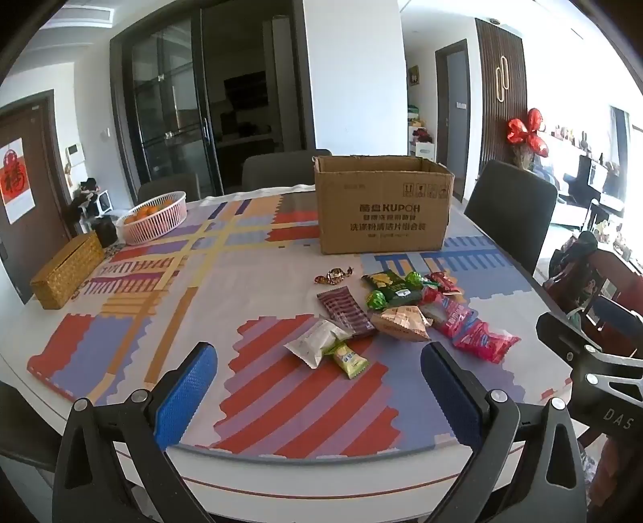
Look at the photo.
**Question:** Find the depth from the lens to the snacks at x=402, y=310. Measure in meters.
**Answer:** I'd estimate 0.262 m.

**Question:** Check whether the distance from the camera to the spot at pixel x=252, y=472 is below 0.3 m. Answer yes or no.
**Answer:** Yes.

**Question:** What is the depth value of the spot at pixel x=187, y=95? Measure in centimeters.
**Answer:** Roughly 123.7 cm from the viewpoint.

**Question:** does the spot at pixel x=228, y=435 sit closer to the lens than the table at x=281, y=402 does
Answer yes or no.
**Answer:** Yes.

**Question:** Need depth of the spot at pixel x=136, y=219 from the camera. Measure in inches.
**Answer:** Roughly 23.0 in.

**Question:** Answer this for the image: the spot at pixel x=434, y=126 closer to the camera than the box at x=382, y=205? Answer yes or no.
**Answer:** No.

